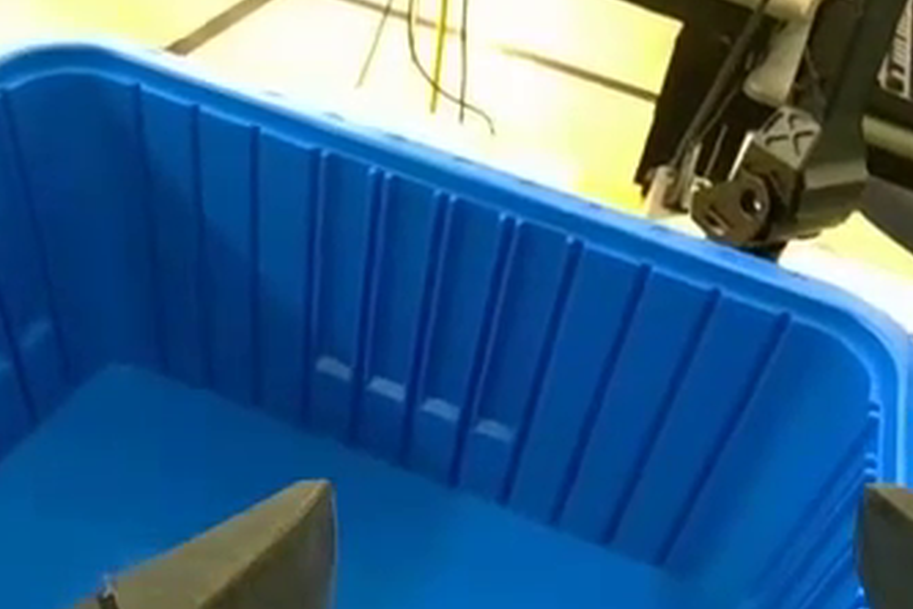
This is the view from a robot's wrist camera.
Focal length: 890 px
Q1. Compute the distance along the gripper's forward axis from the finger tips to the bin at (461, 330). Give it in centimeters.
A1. 32.8 cm

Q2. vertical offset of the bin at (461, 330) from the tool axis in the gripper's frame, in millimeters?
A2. down: 81 mm

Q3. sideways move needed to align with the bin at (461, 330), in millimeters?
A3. left: 41 mm

